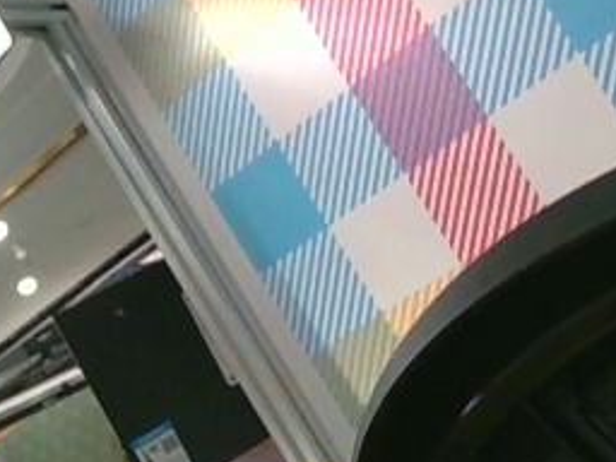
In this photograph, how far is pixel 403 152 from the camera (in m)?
0.761

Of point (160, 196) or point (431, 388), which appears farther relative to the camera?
point (160, 196)

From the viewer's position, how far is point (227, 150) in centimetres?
83.5

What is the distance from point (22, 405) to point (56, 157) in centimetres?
97.4

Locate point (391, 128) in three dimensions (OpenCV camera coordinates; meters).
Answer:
(0.068, -0.083, 0.761)

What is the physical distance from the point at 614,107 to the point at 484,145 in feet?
0.342

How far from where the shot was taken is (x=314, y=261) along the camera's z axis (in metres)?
0.819

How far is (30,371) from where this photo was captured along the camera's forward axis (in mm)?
4092

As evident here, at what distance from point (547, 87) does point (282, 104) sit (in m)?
0.226

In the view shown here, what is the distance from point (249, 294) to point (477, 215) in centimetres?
22.8

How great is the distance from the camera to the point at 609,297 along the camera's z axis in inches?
2.90

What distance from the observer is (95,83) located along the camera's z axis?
871 millimetres

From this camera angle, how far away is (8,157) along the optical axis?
3.897 m

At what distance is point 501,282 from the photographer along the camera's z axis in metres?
0.076

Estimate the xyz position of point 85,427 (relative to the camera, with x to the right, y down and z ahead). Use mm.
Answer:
(-778, 686, 3456)

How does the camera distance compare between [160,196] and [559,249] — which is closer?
[559,249]

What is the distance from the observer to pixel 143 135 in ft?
2.861

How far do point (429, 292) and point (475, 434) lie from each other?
703mm

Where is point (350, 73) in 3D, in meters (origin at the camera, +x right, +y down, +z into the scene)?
(0.035, -0.129, 0.767)

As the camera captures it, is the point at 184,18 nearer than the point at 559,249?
No
